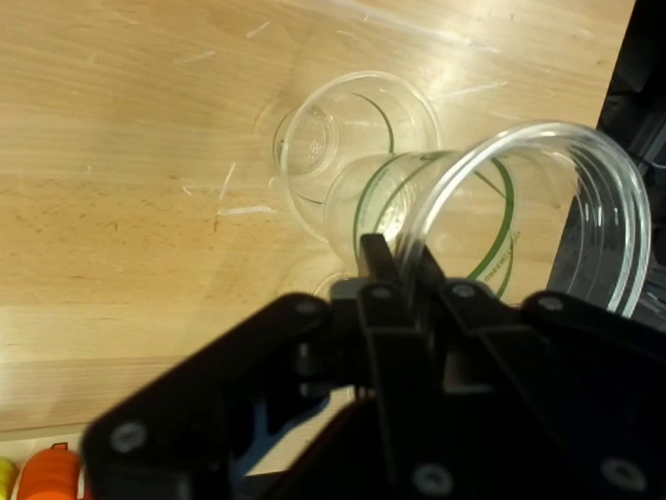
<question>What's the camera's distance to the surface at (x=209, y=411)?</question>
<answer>0.085 meters</answer>
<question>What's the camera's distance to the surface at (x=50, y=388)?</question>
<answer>0.353 meters</answer>
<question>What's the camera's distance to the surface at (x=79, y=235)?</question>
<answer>0.328 meters</answer>
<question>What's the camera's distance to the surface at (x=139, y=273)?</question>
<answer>0.352 meters</answer>
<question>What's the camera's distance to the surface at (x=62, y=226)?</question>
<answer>0.322 meters</answer>
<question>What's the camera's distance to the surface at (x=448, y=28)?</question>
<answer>0.384 meters</answer>
